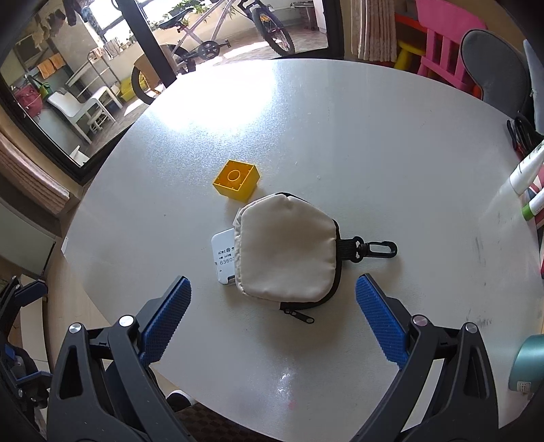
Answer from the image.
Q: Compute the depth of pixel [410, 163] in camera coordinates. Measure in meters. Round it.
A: 0.18
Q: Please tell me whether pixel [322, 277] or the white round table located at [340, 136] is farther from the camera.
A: white round table located at [340, 136]
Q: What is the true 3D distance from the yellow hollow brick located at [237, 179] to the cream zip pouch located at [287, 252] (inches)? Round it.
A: 3
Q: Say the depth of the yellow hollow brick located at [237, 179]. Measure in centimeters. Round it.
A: 19
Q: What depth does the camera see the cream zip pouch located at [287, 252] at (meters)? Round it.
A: 0.15
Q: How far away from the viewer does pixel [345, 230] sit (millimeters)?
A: 167
